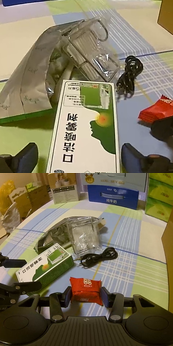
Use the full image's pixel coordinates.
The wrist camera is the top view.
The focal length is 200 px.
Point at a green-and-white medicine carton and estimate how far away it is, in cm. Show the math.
Pixel: (86, 130)
Opposite edges: (52, 136), (118, 141)
Apparent span = √((118 - 52)² + (141 - 136)²) = 66 px
Physical span ≈ 5.5 cm
Depth = focal length × physical span / apparent span = 200 × 5.5 / 66 = 16.7 cm
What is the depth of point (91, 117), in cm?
17.7
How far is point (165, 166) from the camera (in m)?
0.09
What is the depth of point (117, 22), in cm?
37.7
